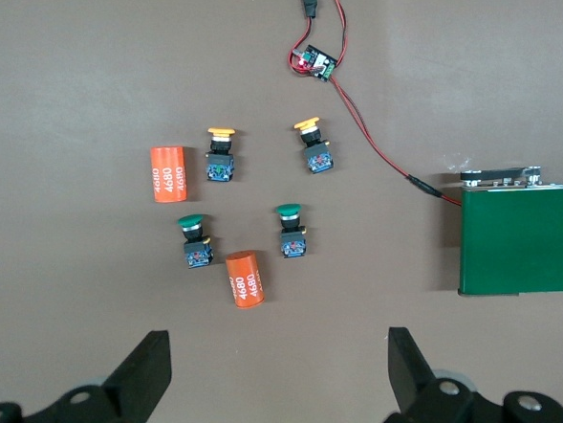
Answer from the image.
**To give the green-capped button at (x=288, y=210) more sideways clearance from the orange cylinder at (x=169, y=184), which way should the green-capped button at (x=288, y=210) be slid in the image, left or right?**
Right

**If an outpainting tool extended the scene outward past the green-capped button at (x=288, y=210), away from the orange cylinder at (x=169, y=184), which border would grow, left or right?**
Right

